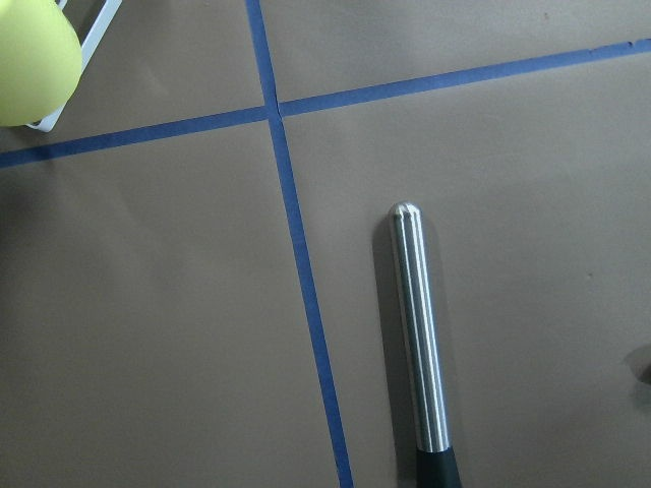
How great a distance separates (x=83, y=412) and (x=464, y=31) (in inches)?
14.97

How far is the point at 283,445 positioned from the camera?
13.46 inches

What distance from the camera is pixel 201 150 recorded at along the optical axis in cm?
32.8

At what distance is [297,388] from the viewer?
340mm

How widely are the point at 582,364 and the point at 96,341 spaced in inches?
13.90

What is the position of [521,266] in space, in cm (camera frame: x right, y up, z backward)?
(14.3, -1.5, -34.6)

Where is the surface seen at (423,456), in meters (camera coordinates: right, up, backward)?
(0.069, -0.148, -0.332)

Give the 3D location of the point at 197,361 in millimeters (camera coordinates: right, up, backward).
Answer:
(-91, -81, -335)

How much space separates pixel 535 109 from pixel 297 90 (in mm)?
171

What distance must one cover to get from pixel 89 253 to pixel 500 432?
324 millimetres

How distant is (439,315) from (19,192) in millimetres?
305

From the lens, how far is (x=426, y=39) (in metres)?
0.333

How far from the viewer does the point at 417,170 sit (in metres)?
0.338

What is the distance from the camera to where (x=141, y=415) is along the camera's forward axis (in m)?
0.335

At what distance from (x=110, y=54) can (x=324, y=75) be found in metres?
0.147

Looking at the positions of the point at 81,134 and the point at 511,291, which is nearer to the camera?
the point at 81,134

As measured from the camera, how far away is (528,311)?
348mm

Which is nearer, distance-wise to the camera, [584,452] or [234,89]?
[234,89]

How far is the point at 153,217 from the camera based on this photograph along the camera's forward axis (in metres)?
0.328

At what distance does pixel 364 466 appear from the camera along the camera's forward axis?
0.346 metres
